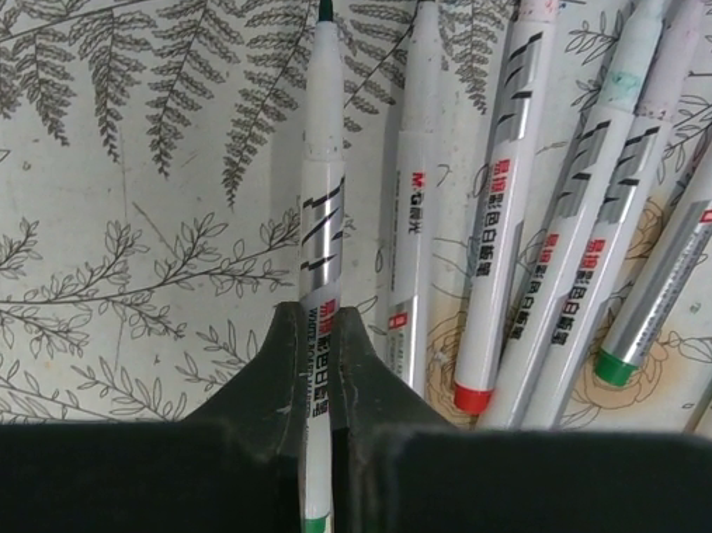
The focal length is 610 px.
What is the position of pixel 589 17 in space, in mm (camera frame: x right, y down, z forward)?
(56, -61, 148)

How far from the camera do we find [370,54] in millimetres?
146

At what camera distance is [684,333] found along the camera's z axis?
176mm

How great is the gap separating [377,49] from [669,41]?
70 millimetres

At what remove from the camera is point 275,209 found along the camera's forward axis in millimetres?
155

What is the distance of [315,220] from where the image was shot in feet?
0.430

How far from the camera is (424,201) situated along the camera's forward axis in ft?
0.512

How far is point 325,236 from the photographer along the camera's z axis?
0.132m

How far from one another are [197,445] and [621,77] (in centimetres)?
13.8

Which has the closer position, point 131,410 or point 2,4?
point 2,4

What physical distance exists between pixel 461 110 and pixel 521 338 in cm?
6.1

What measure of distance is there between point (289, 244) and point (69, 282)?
0.193ft

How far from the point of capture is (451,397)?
175 millimetres

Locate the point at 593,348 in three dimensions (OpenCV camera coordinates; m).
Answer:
(0.066, 0.023, 0.173)

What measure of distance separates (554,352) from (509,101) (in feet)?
0.219

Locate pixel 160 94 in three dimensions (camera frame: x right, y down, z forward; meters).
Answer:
(-0.048, -0.042, 0.144)

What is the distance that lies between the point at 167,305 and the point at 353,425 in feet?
0.313

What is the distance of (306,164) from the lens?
0.129m

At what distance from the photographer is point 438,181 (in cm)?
15.7

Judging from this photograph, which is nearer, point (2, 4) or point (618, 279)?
point (2, 4)

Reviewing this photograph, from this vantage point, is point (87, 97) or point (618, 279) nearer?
point (87, 97)
